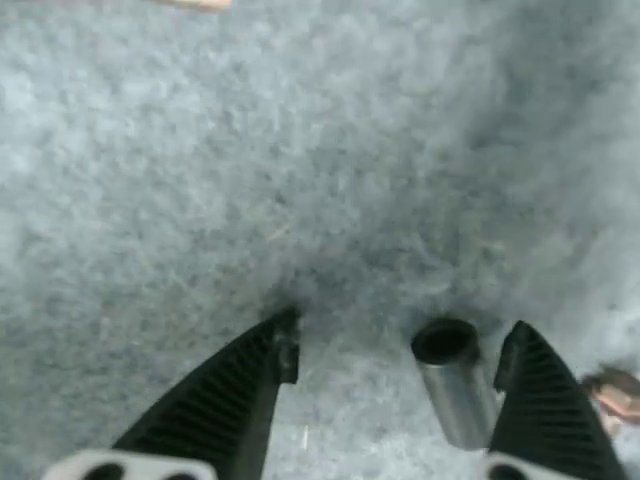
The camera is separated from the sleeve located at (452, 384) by 5 inches.
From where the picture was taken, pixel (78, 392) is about 4 inches away.
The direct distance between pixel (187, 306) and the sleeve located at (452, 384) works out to 3 inches.
